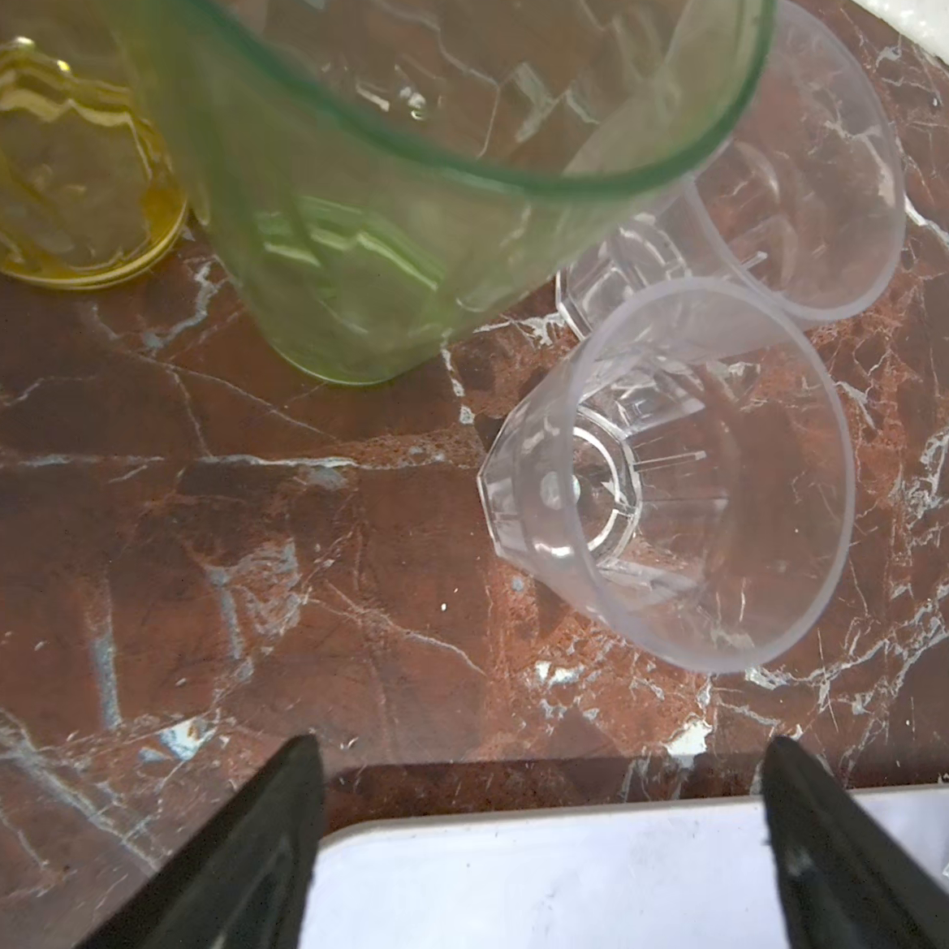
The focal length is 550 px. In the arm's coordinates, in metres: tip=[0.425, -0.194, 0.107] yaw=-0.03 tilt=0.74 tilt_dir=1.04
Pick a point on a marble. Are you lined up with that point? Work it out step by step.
Marble: pixel (131, 554)
Spot straight below the gripper: (426, 672)
Offset right in the picture ≈ -0.084 m
Offset up in the picture ≈ 0.035 m
Picture right, in the arm's axes = (cos(yaw), sin(yaw)) = (cos(-0.03), sin(-0.03)) = (1.000, -0.030)
Picture up, in the arm's axes = (-sin(yaw), cos(yaw)) = (0.030, 1.000)
Move = offset right · picture right + offset up · picture up = -0.084 · (1.000, -0.030) + 0.035 · (0.030, 1.000) = (-0.083, 0.038) m
New position = tip + move = (0.425, -0.194) + (-0.083, 0.038) = (0.342, -0.156) m
Distance to move = √((-0.083)² + 0.038²) = 0.091 m
Lined up (within 0.02 m)? 0.091 ≥ 0.02, so no
